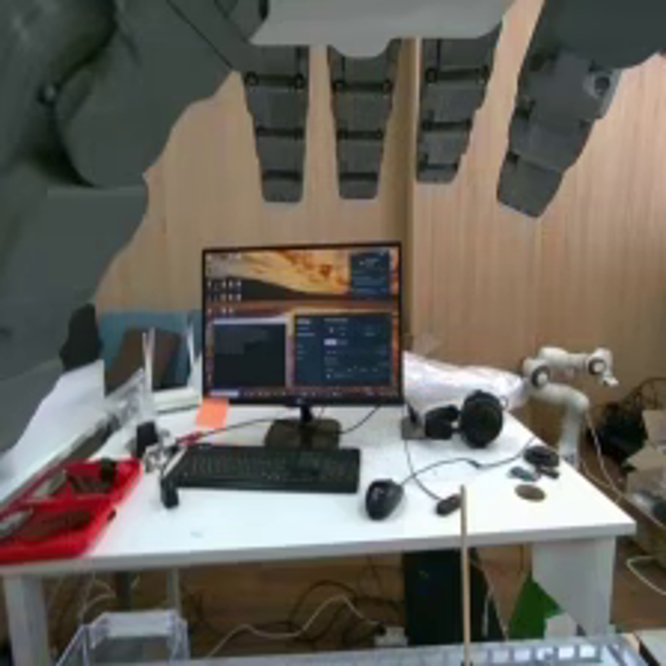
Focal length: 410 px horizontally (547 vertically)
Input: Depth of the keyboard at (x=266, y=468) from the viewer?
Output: That's 91.7cm.
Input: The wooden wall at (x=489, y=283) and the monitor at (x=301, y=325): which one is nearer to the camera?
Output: the monitor
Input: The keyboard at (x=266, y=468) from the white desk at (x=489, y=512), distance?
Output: Best guess: 47.3cm.
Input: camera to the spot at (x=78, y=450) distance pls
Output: About 112.0cm.
